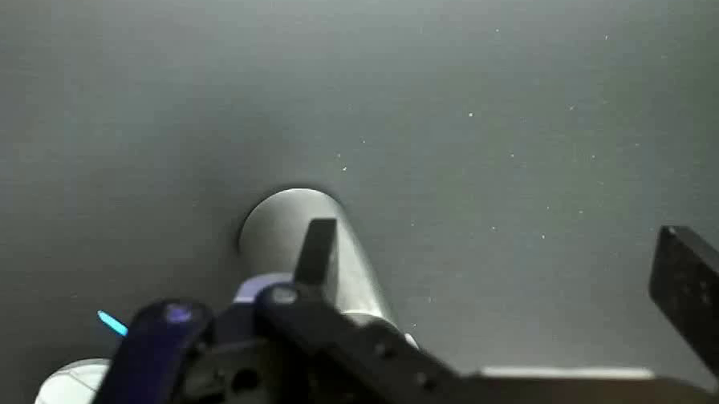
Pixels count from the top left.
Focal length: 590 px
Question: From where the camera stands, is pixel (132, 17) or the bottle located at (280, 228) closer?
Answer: pixel (132, 17)

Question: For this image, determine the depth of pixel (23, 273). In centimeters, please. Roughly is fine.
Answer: 47 centimeters

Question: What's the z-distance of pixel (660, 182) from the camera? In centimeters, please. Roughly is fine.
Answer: 59 centimeters

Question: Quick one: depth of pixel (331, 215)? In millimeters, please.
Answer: 497 millimeters

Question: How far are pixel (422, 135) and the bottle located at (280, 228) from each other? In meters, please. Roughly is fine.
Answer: 0.15 meters

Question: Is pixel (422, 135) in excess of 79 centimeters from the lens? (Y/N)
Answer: N

